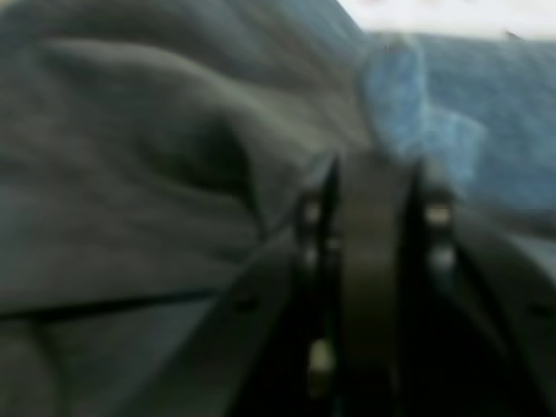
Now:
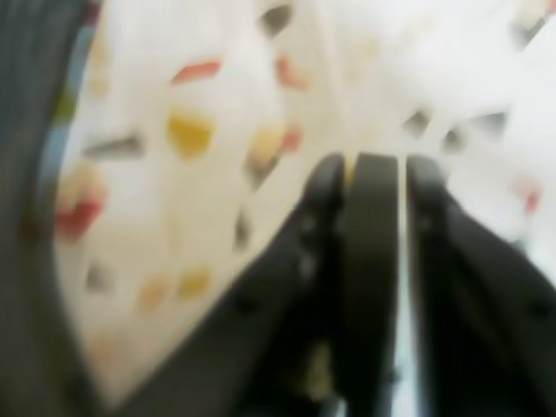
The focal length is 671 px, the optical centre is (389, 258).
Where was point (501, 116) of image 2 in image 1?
hidden
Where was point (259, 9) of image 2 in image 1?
hidden
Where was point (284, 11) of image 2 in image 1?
hidden
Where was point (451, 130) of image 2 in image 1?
hidden
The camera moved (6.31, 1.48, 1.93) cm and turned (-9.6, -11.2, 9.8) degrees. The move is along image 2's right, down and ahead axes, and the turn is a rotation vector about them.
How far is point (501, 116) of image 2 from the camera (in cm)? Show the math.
Match in image 1: hidden, so can't triangulate
Depth ≈ 18.5 cm
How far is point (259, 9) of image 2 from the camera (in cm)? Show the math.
Match in image 1: hidden, so can't triangulate
Depth ≈ 18.1 cm
